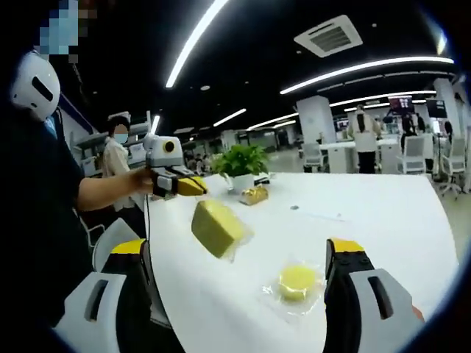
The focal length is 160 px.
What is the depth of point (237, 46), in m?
2.009
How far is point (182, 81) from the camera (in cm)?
280.9
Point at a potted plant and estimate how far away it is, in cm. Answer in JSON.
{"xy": [243, 162], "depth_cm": 93.6}
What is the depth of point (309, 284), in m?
0.210
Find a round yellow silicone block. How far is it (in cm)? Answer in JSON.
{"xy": [296, 279], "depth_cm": 23.4}
